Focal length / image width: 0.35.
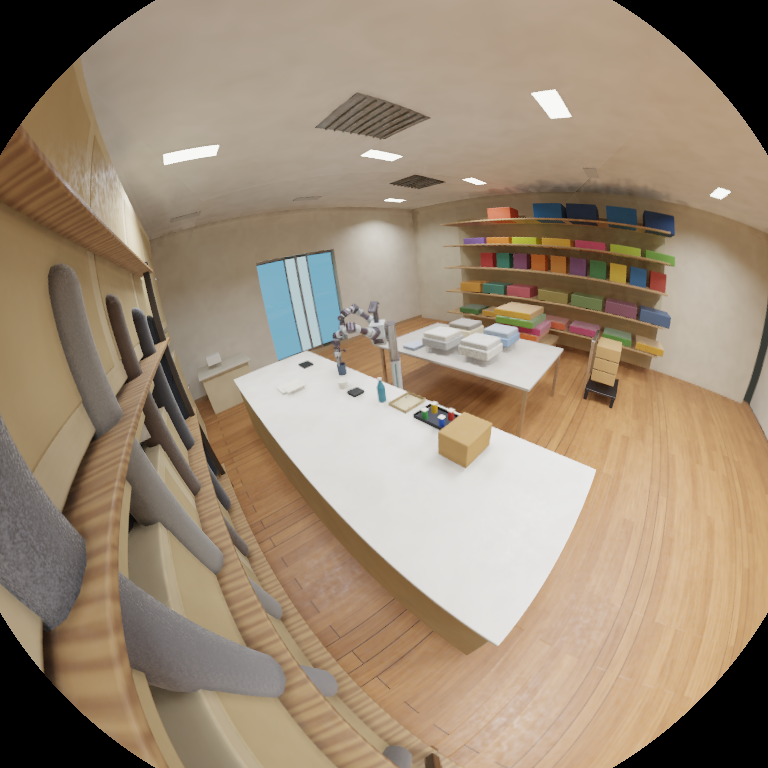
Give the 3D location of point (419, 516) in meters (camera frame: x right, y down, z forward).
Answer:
(0.179, 0.667, 1.238)

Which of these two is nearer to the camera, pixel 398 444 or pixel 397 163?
pixel 398 444

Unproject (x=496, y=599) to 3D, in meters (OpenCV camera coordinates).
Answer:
(0.452, 0.866, 0.772)

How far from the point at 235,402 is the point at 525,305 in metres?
6.090

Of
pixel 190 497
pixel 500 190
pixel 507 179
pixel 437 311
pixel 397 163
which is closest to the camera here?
pixel 190 497

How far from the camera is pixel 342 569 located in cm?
179.4

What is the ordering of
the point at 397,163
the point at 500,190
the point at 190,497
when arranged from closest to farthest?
1. the point at 190,497
2. the point at 397,163
3. the point at 500,190

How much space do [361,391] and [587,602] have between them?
104.91 inches

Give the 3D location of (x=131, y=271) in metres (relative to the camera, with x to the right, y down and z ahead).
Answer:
(-1.937, -0.863, 1.286)

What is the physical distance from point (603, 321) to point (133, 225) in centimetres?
761.0

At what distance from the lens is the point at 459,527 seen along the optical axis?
3.739 ft

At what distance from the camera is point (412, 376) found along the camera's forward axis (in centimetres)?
479.6

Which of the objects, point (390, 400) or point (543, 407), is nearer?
point (390, 400)

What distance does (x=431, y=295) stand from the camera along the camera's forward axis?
804.9 centimetres

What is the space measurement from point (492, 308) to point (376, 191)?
379.0cm

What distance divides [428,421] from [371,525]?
0.898 metres

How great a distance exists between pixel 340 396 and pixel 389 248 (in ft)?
20.088

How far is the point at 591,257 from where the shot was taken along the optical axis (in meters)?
3.948

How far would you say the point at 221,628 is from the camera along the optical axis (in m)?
0.522

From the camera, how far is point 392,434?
6.177 feet

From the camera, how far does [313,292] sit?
21.388ft

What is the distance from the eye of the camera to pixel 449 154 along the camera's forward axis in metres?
2.717

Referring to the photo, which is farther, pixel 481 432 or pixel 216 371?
pixel 216 371
